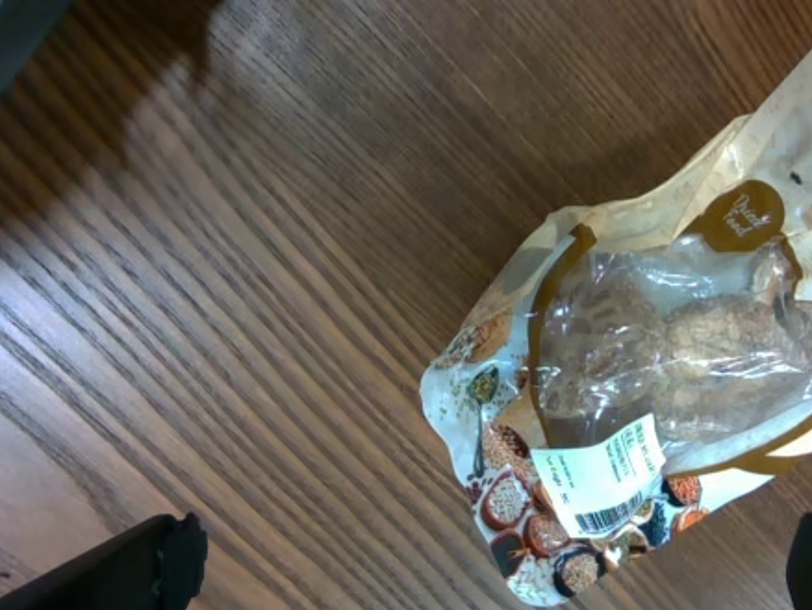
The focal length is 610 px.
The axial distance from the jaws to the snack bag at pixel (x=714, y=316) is 3.3 inches.
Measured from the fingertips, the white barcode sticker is 3.7 inches away.
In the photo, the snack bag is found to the right of the gripper.
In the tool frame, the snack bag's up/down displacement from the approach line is 0.1 inches up.
